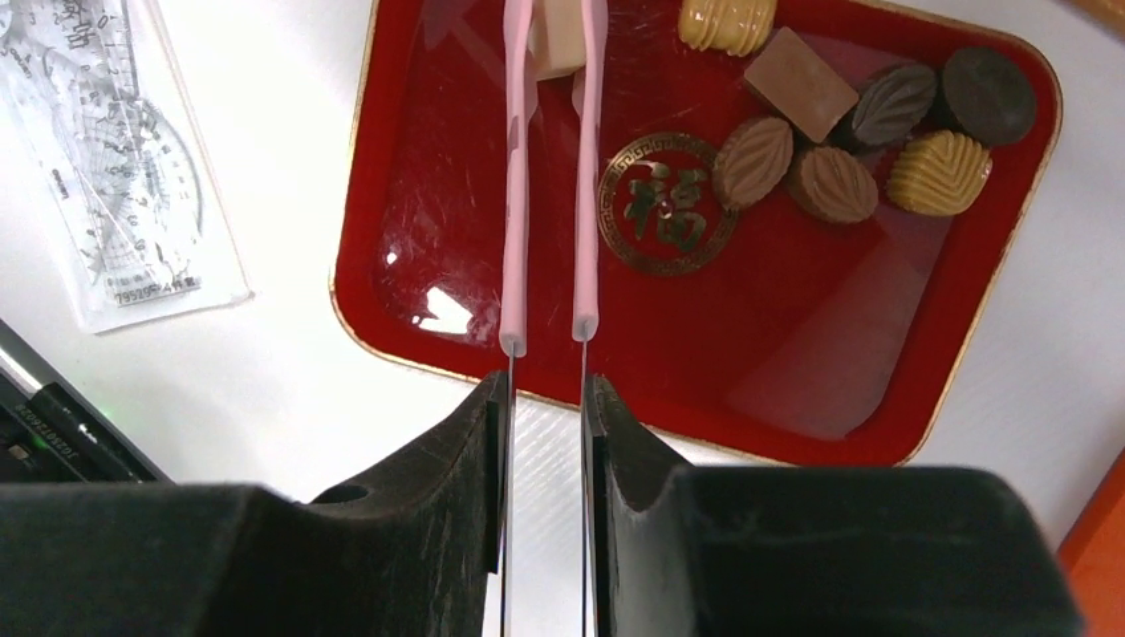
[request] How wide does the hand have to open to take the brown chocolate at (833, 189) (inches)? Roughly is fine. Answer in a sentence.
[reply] The width across the brown chocolate at (833, 189) works out to 1 in.
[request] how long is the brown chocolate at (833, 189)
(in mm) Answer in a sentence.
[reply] Measured along its longest side, the brown chocolate at (833, 189) is about 34 mm.
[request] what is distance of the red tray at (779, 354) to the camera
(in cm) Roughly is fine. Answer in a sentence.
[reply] Measured from the camera, the red tray at (779, 354) is 24 cm away.
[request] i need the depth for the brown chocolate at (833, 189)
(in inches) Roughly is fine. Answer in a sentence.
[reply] The brown chocolate at (833, 189) sits 8 in from the camera.
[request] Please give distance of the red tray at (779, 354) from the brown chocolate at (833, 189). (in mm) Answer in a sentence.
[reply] The estimated distance from the brown chocolate at (833, 189) to the red tray at (779, 354) is 69 mm.
